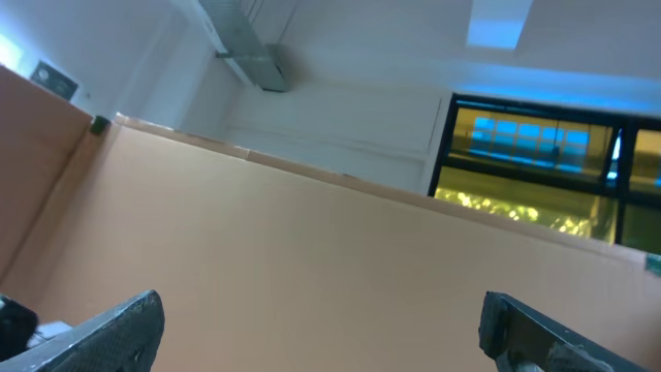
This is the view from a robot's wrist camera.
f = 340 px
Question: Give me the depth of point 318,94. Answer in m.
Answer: Looks like 3.314 metres.

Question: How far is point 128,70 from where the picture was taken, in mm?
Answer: I'd estimate 2864 millimetres.

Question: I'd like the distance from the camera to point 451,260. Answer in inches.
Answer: 29.7 inches, roughly.

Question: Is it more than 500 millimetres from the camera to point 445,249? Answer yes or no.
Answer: Yes

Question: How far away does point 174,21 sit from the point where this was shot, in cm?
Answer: Approximately 316.2 centimetres.

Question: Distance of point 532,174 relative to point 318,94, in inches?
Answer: Just about 78.3 inches.

